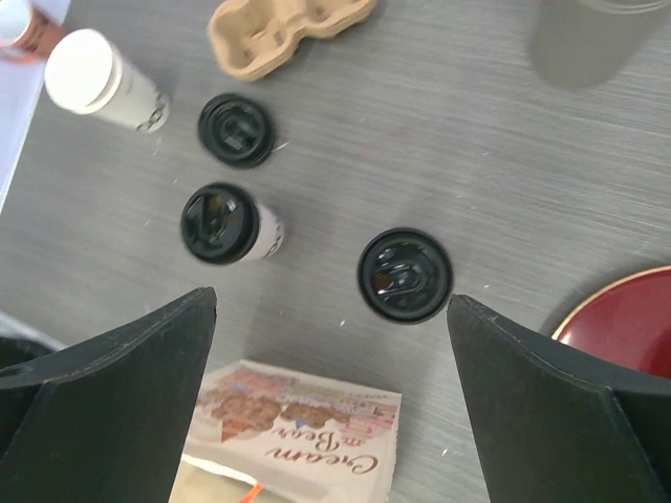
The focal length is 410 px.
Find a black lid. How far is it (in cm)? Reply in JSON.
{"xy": [404, 264], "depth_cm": 36.6}
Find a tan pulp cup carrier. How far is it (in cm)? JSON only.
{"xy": [255, 36], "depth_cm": 53.4}
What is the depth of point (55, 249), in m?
0.619
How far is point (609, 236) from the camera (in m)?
0.438
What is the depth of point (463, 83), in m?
0.485
